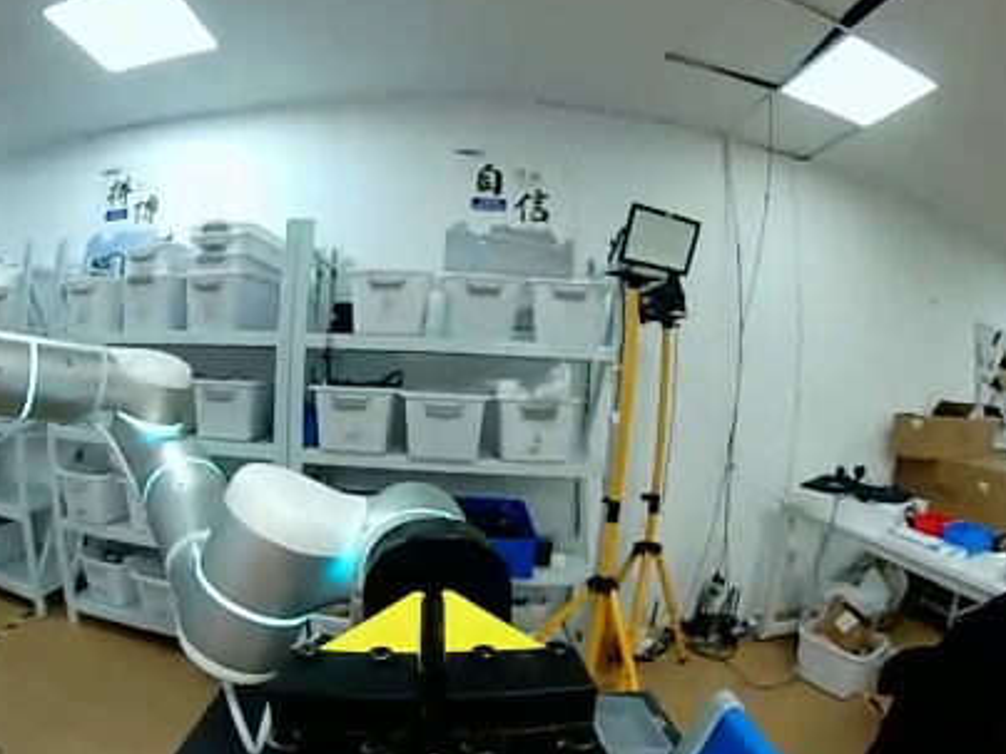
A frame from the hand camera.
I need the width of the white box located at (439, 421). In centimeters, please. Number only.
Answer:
25
